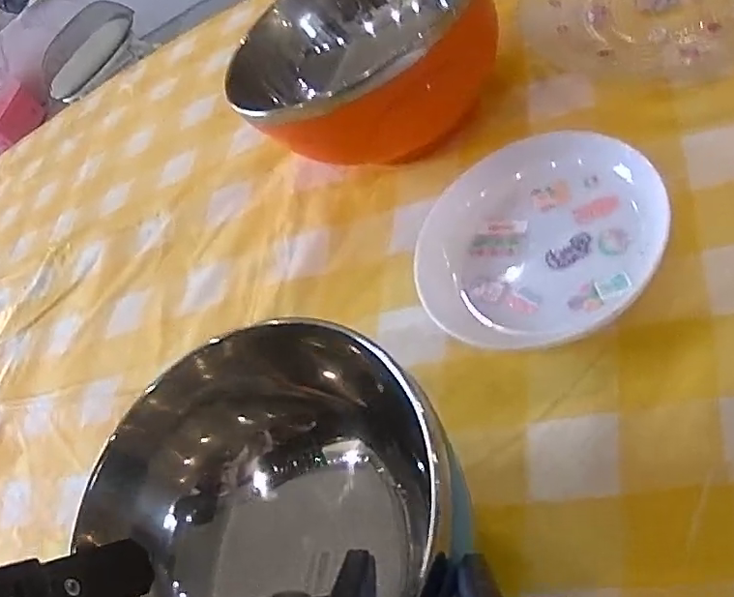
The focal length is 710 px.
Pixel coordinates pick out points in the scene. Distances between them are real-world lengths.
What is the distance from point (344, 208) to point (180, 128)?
8.23 inches

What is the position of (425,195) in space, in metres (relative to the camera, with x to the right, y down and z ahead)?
(0.026, -0.045, 0.319)

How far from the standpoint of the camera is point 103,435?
355 mm

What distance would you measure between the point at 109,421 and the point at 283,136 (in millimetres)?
173

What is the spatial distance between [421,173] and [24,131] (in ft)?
6.96

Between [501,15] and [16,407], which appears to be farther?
[16,407]

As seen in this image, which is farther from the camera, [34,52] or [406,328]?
[34,52]

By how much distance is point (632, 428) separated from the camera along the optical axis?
0.21m

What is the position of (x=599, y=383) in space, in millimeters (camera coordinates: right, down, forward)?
(75, 27, 227)

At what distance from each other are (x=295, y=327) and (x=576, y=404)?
98mm

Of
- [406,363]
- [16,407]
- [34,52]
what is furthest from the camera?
[34,52]

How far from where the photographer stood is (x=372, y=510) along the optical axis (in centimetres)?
18.8

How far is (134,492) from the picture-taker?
0.680 feet

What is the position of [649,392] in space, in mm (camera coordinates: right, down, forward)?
(89, 28, 216)

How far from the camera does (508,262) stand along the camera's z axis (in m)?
0.27

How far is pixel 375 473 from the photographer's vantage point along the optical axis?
0.19 metres

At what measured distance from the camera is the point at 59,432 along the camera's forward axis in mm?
382

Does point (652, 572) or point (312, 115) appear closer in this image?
point (652, 572)

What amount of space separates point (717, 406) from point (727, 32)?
0.18 meters

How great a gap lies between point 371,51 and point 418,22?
2.7cm

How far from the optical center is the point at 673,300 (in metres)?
0.23

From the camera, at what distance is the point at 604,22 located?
32.0cm

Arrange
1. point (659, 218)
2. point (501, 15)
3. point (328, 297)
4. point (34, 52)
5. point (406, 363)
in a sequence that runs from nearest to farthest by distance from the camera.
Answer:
point (659, 218), point (406, 363), point (328, 297), point (501, 15), point (34, 52)
